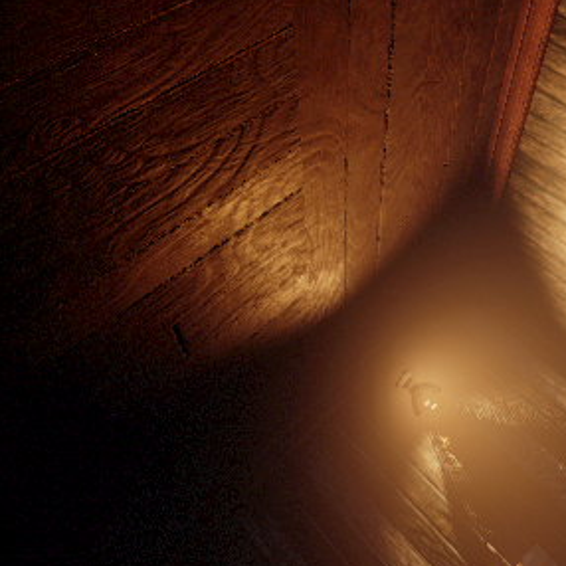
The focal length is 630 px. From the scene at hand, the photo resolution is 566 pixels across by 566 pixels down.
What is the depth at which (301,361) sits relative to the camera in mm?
4693

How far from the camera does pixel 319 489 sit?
5109 millimetres

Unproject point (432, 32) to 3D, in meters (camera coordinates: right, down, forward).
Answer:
(0.79, -1.31, 3.09)

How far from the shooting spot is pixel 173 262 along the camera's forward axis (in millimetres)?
2909

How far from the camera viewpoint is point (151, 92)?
2.16m

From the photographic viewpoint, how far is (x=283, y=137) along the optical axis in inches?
112

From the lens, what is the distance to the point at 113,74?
6.61ft

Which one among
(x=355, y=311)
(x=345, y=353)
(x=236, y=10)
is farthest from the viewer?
(x=345, y=353)

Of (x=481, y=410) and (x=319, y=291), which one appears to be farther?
(x=481, y=410)

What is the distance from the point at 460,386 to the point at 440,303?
28.9 inches

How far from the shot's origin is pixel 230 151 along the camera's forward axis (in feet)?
8.72

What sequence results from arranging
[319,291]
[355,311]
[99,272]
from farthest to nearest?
[355,311] → [319,291] → [99,272]

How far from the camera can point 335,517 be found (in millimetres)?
5001

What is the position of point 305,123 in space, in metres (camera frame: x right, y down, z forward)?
(0.11, -0.75, 2.88)

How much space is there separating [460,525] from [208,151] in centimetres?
359

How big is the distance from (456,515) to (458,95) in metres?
3.03

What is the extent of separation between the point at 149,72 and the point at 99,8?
0.31 metres

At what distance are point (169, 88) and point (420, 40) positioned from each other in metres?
1.52

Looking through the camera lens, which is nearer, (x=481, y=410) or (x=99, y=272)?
(x=99, y=272)

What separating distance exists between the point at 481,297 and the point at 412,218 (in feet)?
5.69

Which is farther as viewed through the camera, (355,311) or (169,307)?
(355,311)

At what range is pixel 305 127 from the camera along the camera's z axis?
2.90 meters

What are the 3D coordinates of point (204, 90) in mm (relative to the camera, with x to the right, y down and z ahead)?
(-295, -732, 2323)
